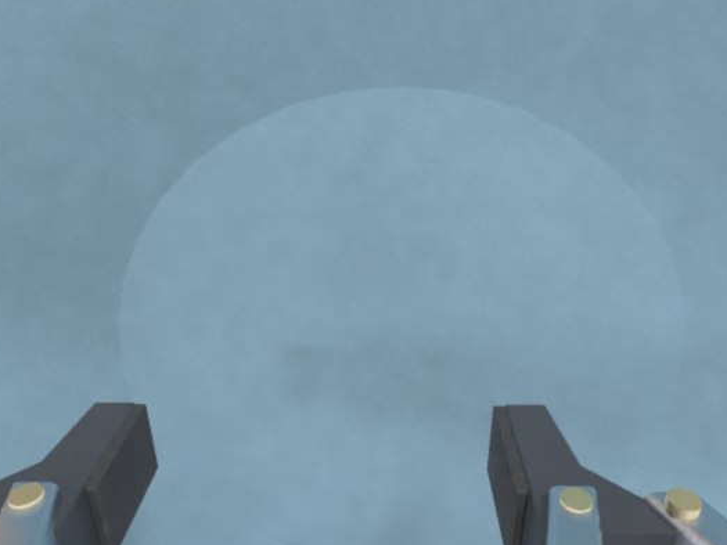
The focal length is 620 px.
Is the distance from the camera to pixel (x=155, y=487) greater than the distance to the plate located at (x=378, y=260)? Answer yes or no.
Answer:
yes
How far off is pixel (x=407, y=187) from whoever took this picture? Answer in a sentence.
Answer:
The distance from the camera to pixel (x=407, y=187) comes out to 119 mm.
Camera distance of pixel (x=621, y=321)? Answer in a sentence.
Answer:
The depth of pixel (x=621, y=321) is 128 mm.
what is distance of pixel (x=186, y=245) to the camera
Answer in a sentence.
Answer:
Pixel (x=186, y=245) has a depth from the camera of 126 mm.
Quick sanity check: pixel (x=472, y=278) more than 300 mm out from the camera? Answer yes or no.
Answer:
no
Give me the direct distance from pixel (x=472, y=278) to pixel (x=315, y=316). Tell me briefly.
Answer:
Straight-line distance, pixel (x=472, y=278) to pixel (x=315, y=316): 34 mm.
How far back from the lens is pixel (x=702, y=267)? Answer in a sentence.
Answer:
The camera sees pixel (x=702, y=267) at a depth of 121 mm.
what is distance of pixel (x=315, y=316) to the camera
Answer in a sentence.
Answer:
The image puts pixel (x=315, y=316) at a depth of 132 mm.
